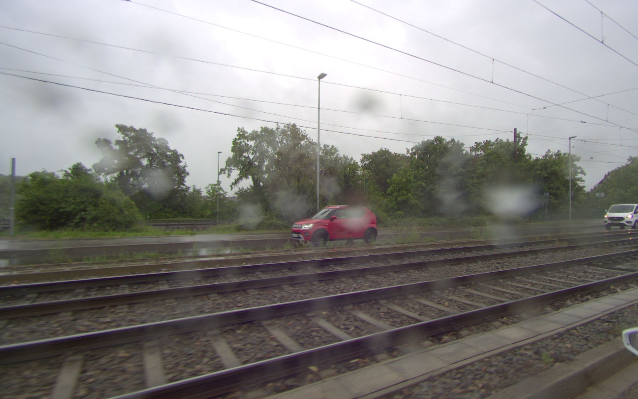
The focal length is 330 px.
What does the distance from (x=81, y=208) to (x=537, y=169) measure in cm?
4452

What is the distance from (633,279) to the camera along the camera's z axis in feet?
22.0

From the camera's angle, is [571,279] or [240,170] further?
[240,170]

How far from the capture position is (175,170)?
34.8m

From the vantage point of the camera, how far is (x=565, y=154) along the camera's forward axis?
138 feet

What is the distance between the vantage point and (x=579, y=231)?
18.4m

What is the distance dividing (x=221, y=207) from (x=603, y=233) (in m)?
35.3

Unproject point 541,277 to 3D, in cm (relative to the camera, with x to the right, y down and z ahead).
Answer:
(465, 154, 692)

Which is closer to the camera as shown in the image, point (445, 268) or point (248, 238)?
point (445, 268)

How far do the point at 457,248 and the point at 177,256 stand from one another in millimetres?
8782

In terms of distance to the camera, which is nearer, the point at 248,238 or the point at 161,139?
the point at 248,238

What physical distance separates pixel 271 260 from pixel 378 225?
21.0 feet

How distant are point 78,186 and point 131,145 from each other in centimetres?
1785

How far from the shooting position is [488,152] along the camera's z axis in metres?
40.1

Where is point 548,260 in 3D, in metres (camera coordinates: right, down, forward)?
(5.84, 1.44, 8.41)

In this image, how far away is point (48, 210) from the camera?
15.2 metres

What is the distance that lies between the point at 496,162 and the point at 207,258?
39.0 metres

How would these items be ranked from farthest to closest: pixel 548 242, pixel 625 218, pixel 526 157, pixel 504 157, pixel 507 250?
pixel 526 157 > pixel 504 157 > pixel 625 218 > pixel 548 242 > pixel 507 250

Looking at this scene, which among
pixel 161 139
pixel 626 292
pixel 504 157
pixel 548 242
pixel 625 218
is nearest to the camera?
pixel 626 292

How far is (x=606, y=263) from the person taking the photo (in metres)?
8.86

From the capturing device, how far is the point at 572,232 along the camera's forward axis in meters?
18.2

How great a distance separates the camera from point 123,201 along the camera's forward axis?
1717cm

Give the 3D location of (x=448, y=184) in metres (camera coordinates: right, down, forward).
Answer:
(9.54, -1.28, 24.66)
